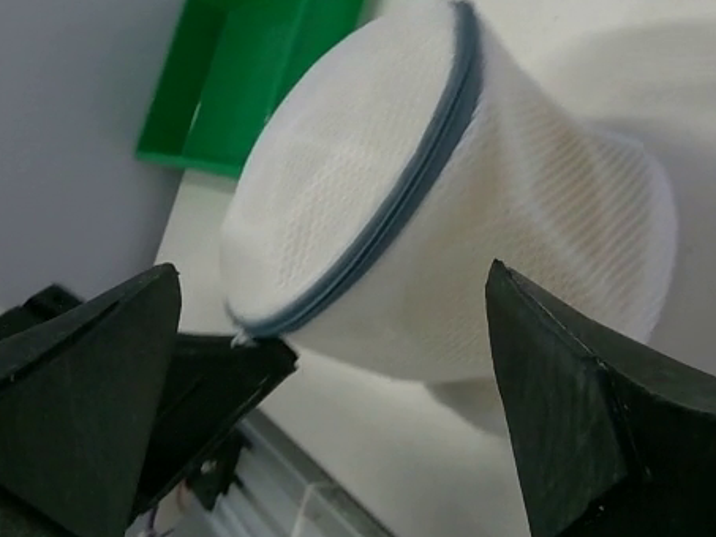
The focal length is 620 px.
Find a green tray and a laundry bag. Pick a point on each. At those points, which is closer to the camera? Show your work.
Green tray: at (261, 19), depth ≈ 74.6 cm
Laundry bag: at (414, 161), depth ≈ 20.0 cm
Depths: 20.0 < 74.6
Closer: laundry bag
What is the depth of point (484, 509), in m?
0.316
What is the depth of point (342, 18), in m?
0.551
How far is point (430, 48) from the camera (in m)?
0.222
